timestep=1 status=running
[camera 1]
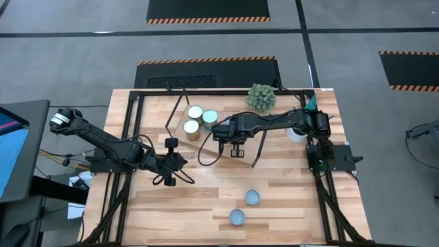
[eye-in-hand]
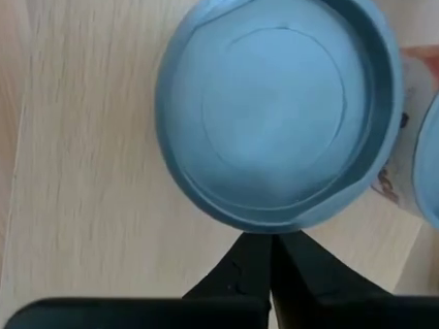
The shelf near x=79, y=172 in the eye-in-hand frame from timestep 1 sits 12.8 cm from the camera.
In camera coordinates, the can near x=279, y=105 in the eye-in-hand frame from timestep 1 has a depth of 8.9 cm.
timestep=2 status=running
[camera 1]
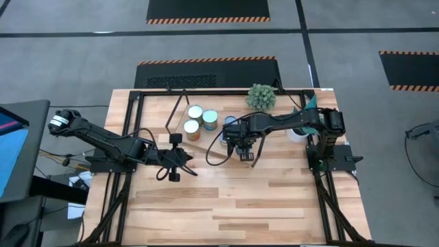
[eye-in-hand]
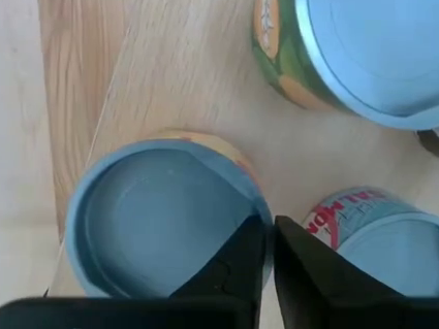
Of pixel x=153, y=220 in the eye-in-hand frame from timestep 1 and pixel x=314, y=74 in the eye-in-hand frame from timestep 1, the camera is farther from pixel x=153, y=220 in the eye-in-hand frame from timestep 1.
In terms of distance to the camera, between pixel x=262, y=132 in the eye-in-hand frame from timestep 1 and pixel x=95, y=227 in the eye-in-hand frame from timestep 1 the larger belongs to pixel x=95, y=227 in the eye-in-hand frame from timestep 1.
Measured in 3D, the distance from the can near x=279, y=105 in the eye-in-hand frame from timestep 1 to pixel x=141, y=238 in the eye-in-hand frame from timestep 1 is 8.5 cm.
